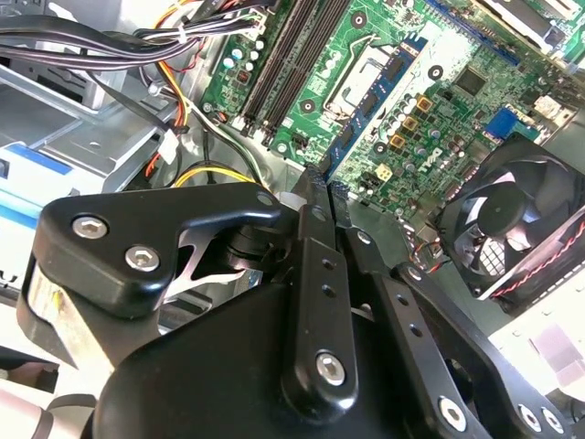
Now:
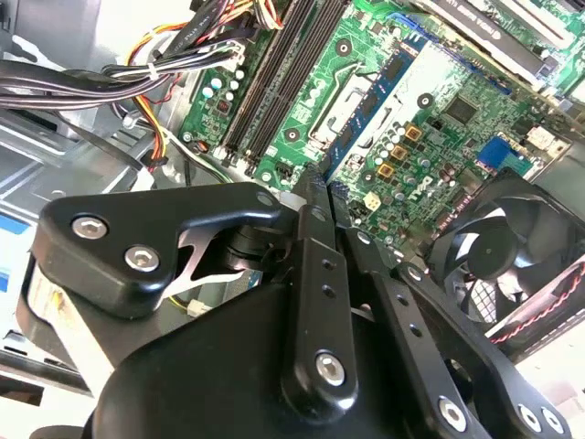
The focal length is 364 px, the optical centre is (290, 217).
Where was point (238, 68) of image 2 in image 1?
[258, 38]
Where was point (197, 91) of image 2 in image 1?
[218, 61]
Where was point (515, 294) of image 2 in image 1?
[523, 250]
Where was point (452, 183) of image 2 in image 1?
[461, 154]
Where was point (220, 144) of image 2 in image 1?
[239, 113]
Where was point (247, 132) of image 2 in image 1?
[264, 103]
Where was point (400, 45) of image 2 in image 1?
[413, 17]
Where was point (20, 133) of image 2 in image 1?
[57, 93]
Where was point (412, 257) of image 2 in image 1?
[422, 227]
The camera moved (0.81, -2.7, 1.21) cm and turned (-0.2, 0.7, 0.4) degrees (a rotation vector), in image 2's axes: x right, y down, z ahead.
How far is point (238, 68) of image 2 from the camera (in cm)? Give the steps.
Same point in image 1: (258, 38)
Lens distortion: small
With the camera's turn undone = (258, 38) rotated by (0.2, -0.7, -0.4) degrees = (252, 36)
Parallax in y = 36 - 68 = -32 px
Pixels from centre = 36 - 217 = -181 px
Depth = (focal length * move down - pixels from centre * move ahead) / parallax = (364 * (-2.7) - (-181) * 1.21) / (-32) = (-982.8 - (-219.01)) / (-32) = -763.79 / (-32) = 23.9 cm
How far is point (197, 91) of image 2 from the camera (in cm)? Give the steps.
Same point in image 1: (218, 61)
Lens distortion: small
With the camera's turn undone = (218, 61) rotated by (0.2, -0.7, -0.4) degrees = (212, 60)
Parallax in y = 60 - 91 = -31 px
Pixels from centre = 60 - 217 = -157 px
Depth = (focal length * move down - pixels from centre * move ahead) / parallax = (364 * (-2.7) - (-157) * 1.21) / (-31) = (-982.8 - (-189.97)) / (-31) = -792.83 / (-31) = 25.6 cm
